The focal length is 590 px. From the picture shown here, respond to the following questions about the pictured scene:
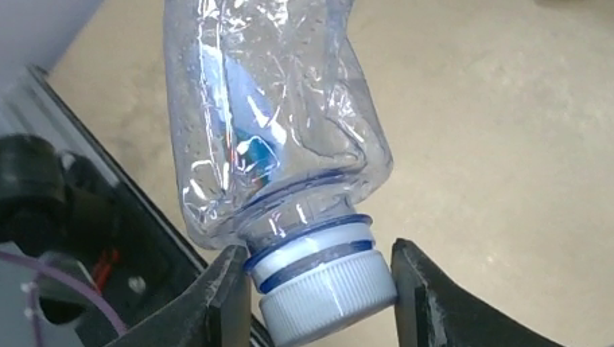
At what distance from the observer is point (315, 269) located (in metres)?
0.148

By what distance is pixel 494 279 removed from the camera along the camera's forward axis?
1.238ft

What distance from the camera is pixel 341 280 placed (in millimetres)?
147

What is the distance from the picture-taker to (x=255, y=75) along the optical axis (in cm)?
17.0

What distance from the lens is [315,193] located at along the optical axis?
6.14 inches

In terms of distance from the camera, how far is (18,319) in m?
0.492

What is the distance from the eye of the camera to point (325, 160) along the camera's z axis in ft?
0.521

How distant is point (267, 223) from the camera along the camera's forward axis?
0.511 feet
